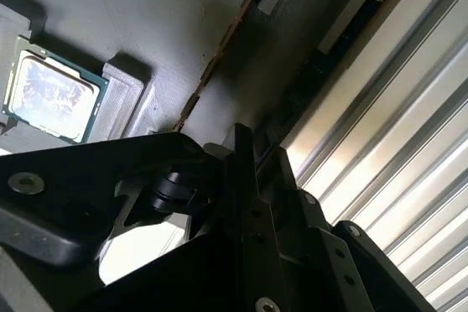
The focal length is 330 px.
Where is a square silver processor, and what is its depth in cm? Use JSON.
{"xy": [50, 96], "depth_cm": 13.8}
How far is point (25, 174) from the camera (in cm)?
7.4
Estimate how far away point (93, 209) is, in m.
0.074
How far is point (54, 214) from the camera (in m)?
0.068
